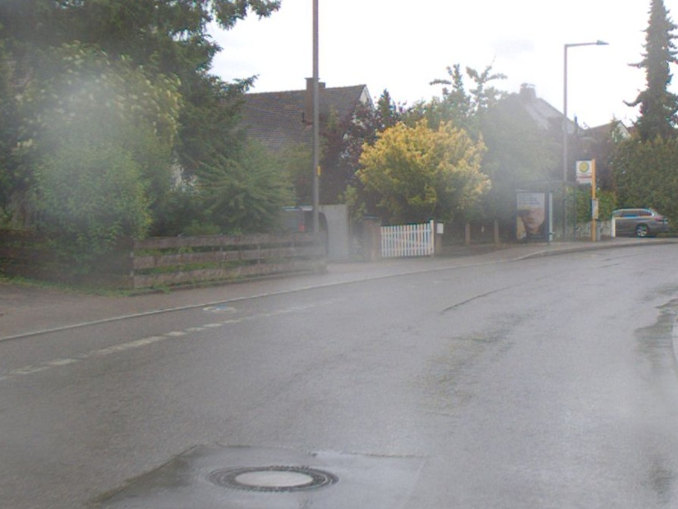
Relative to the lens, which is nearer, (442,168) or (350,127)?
(442,168)

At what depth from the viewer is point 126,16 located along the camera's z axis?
94.7 feet

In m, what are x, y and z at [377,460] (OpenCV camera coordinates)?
(0.24, 1.19, 8.15)

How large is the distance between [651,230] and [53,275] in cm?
4979

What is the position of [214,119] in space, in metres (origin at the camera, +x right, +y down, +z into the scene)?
(-2.76, -2.85, 29.53)

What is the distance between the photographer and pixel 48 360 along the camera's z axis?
42.7 ft

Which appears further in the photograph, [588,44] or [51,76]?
[588,44]

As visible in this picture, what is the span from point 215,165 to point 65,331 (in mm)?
15245

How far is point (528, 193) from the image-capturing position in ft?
170

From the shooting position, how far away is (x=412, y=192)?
45.6 meters

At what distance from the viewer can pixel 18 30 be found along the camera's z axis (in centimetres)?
3034

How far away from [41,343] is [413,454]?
23.5ft

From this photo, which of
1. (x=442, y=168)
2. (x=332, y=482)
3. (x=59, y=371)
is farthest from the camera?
(x=442, y=168)

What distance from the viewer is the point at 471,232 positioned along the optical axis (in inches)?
1901

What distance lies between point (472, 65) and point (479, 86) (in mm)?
834

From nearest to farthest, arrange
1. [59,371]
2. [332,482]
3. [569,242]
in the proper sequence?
[332,482]
[59,371]
[569,242]

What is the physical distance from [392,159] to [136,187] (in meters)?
22.9

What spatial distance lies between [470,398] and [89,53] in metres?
17.4

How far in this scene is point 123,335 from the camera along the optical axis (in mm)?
15674

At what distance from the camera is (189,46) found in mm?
30366

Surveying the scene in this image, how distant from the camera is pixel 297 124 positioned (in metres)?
71.6

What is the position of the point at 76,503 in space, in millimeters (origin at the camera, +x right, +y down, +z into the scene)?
(-1343, 1215, 6932)

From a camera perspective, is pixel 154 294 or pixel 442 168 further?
pixel 442 168
